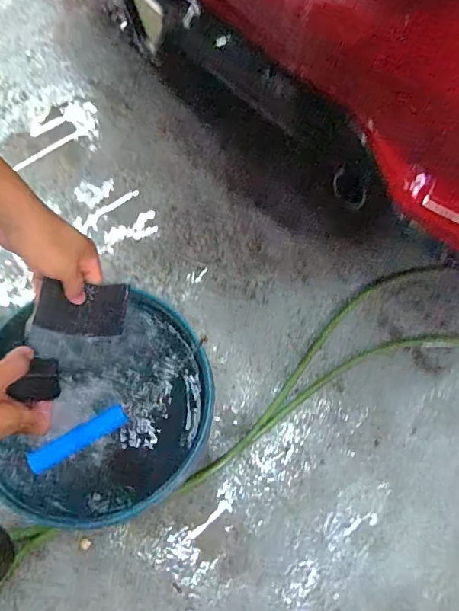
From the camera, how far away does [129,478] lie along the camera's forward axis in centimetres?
58.7

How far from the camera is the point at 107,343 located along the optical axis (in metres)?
0.608

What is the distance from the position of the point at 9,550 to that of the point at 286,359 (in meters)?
0.598

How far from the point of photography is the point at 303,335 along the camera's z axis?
0.942 meters

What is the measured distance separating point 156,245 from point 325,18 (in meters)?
0.579

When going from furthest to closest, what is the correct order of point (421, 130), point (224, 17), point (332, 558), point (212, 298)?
1. point (212, 298)
2. point (332, 558)
3. point (224, 17)
4. point (421, 130)

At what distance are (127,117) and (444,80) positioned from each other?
0.830 meters

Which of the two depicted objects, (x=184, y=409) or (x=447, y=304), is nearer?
(x=184, y=409)

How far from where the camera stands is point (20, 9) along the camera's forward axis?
1300mm

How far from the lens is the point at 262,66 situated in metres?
0.683

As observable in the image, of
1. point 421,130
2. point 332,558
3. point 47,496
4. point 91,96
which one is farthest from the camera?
point 91,96

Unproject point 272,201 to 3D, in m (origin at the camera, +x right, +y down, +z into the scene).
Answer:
(0.102, -0.247, 1.048)

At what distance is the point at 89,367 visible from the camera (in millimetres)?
606

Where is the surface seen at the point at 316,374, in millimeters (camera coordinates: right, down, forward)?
(180, 144, 921)

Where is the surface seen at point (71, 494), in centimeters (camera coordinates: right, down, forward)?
(-19.7, 23.5, 54.9)

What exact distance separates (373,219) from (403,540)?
2.154ft

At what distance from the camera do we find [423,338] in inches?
38.05

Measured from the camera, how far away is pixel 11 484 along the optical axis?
0.526m

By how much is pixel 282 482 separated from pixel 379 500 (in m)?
0.185

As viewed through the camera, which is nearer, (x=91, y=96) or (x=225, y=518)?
(x=225, y=518)

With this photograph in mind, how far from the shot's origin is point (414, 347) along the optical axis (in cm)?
96.0

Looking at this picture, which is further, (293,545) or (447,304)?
(447,304)

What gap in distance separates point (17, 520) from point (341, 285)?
77.9cm
